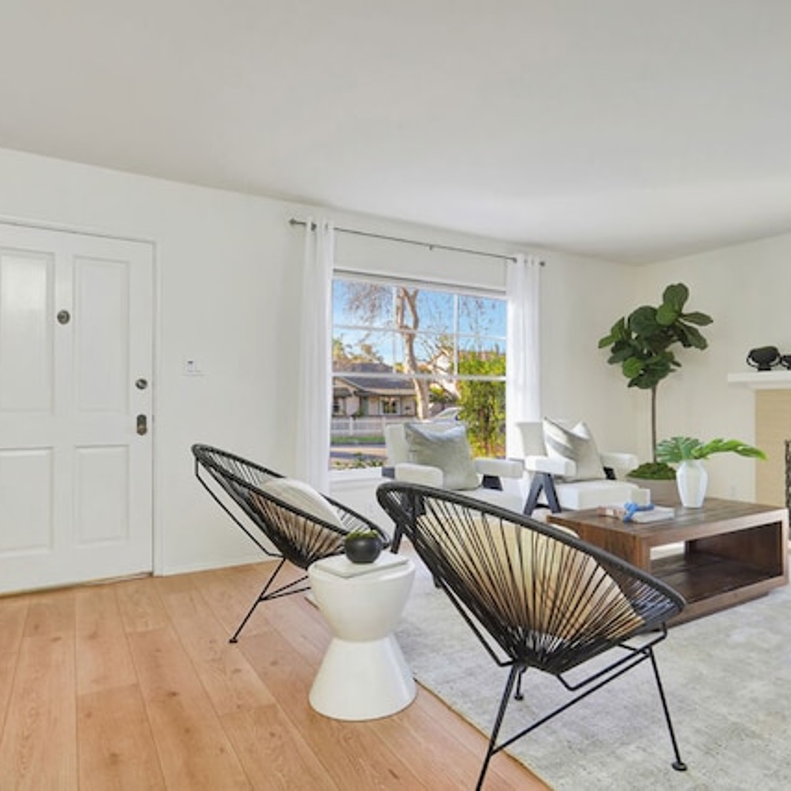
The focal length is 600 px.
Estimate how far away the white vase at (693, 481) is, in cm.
316.6
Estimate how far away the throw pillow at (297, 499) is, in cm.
230.1
